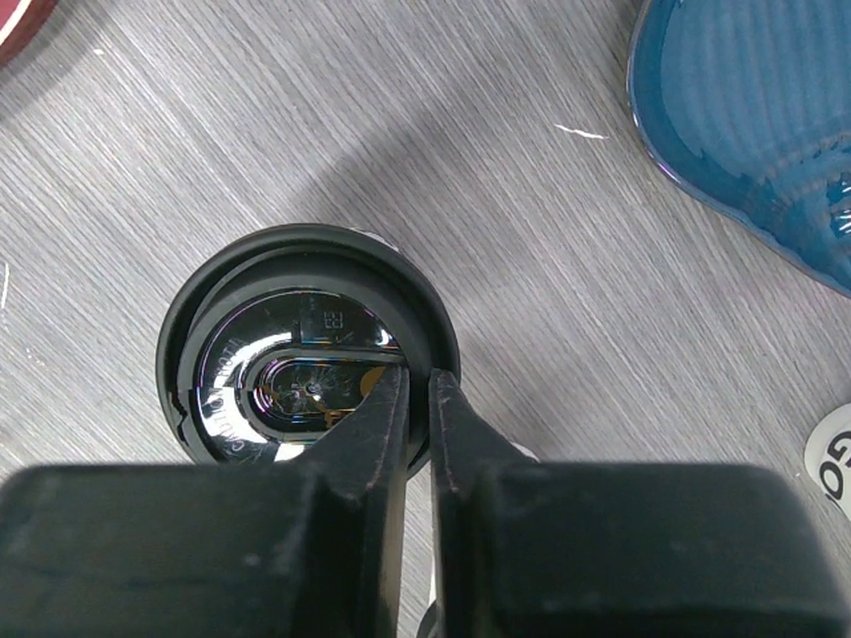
The estimated depth of the blue dish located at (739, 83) from the camera is 23.0 cm.
Relative to the gripper, the blue dish is on the right.
